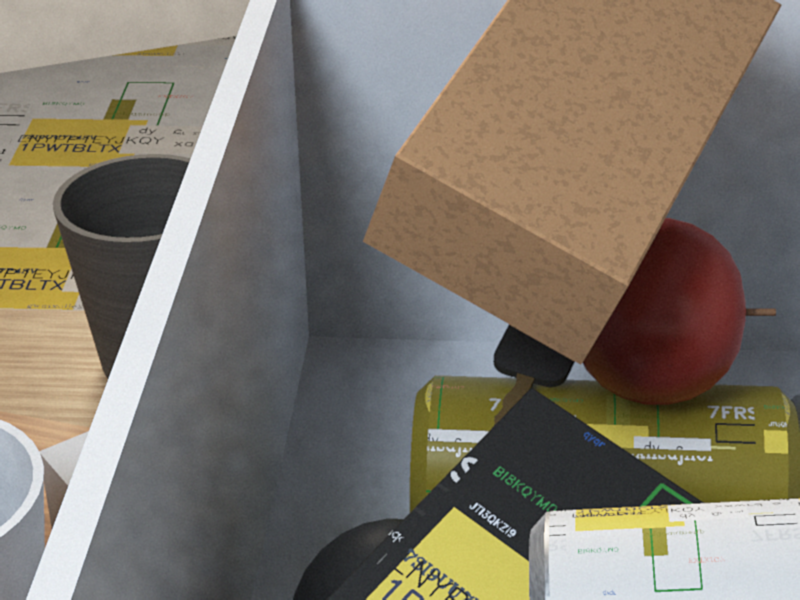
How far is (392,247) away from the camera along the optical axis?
1.729 ft

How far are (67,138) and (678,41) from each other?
7.584 feet

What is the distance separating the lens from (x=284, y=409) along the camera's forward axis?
674mm

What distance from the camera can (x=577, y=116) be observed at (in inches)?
20.66

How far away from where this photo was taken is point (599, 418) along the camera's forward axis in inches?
23.02

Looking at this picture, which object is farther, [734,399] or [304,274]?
[304,274]

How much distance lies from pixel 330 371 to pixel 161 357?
0.894 feet

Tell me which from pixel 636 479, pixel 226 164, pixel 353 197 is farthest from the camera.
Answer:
pixel 353 197

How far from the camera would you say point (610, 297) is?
0.499m

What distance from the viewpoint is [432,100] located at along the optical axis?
2.212 ft

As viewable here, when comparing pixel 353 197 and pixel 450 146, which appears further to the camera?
pixel 353 197

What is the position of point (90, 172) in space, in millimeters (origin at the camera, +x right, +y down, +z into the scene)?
(-126, -52, 711)

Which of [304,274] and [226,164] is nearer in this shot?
[226,164]

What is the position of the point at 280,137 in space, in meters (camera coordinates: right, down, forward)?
(-0.044, -0.060, 0.643)

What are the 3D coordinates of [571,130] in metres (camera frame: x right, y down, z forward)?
(0.051, -0.051, 0.521)

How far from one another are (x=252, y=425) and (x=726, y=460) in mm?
160

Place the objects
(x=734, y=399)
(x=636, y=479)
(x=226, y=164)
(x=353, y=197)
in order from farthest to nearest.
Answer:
(x=353, y=197) > (x=734, y=399) > (x=226, y=164) > (x=636, y=479)

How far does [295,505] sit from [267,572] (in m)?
0.037

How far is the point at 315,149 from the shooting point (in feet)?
2.265

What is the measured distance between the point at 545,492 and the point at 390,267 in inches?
9.61

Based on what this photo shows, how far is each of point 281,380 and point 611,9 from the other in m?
0.198

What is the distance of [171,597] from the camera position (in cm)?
47.0

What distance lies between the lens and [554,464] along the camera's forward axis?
1.616 ft
